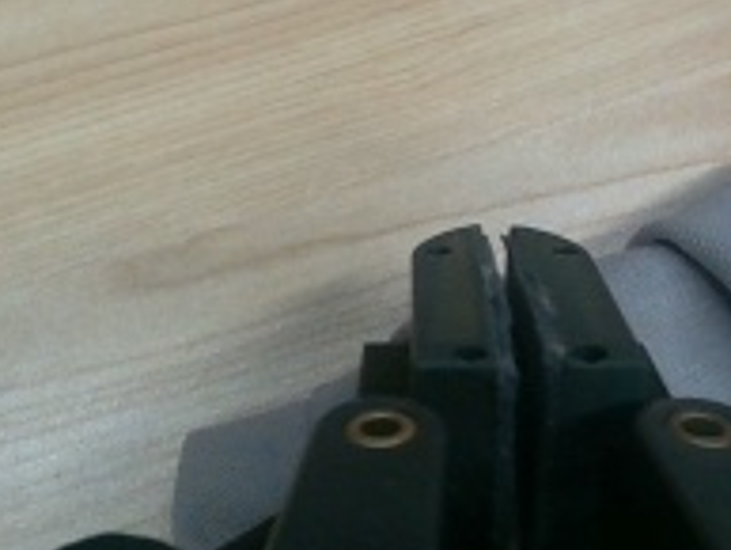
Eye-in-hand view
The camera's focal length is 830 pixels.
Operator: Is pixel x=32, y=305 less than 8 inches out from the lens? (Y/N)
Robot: Y
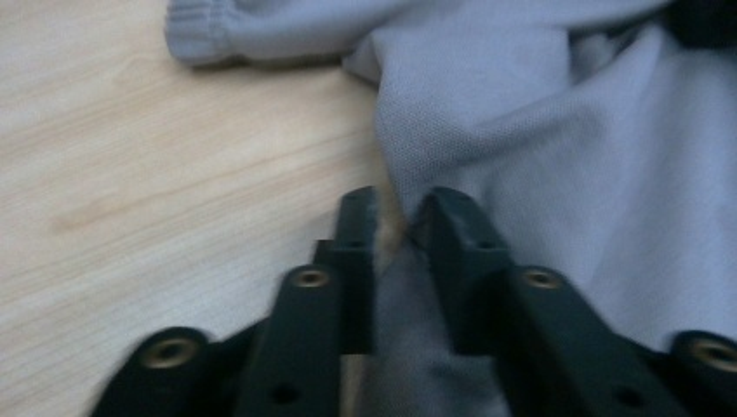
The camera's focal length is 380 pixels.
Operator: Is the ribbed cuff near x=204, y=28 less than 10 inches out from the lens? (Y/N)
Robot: Y
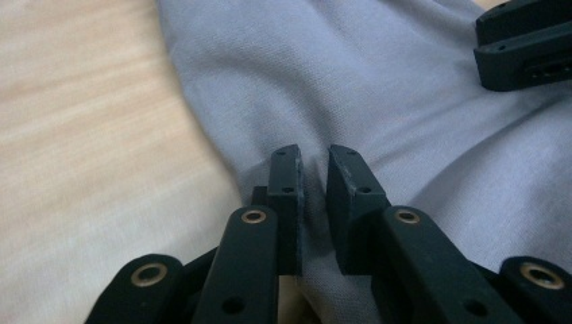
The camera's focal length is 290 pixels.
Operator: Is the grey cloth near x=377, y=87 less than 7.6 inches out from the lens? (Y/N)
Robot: Y
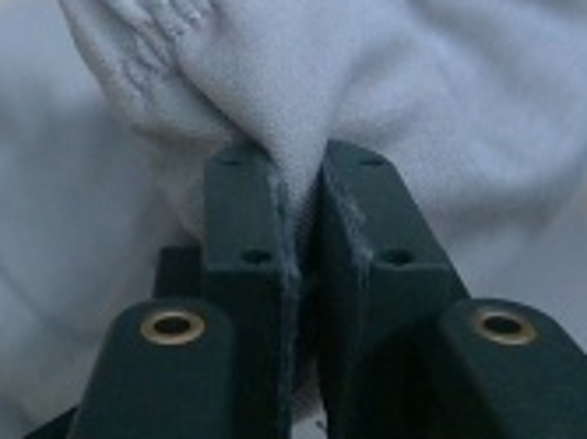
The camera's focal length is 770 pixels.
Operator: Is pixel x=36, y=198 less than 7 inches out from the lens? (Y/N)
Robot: N
